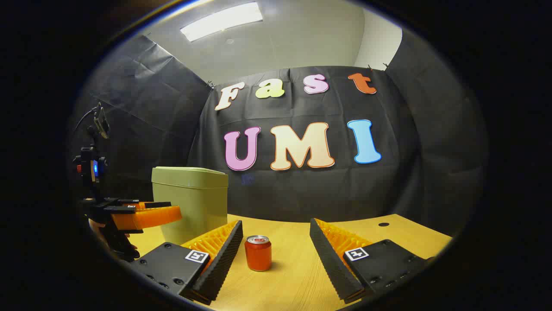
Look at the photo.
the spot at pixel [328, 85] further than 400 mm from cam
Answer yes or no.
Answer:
yes
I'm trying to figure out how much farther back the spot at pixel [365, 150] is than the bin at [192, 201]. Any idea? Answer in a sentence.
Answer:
The spot at pixel [365, 150] is farther by 424 mm.
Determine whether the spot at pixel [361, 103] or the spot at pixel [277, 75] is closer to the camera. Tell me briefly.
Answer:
the spot at pixel [361, 103]
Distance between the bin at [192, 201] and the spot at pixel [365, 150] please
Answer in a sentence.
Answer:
I get 854 mm.
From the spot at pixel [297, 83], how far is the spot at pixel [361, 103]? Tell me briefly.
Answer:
Around 531 mm, point to point.
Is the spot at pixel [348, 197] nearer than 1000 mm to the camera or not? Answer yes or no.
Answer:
yes
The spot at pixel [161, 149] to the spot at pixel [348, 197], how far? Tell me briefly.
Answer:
approx 1259 mm
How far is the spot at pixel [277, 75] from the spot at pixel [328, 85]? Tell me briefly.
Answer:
Close to 462 mm.
